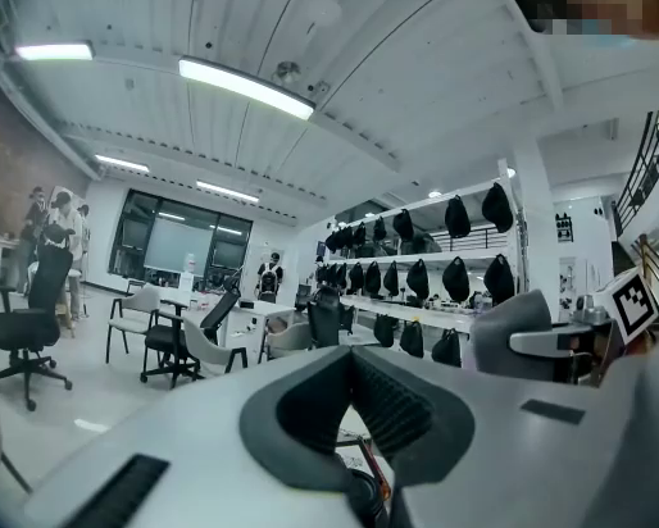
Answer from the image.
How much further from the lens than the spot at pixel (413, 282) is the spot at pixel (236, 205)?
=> My estimate is 3.25 meters.
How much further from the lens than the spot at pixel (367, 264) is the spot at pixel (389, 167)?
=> My estimate is 0.43 meters.
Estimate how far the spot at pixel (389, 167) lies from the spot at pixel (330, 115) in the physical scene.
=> Estimated: 0.95 meters.
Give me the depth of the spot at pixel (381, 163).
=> Roughly 2.13 meters from the viewpoint.
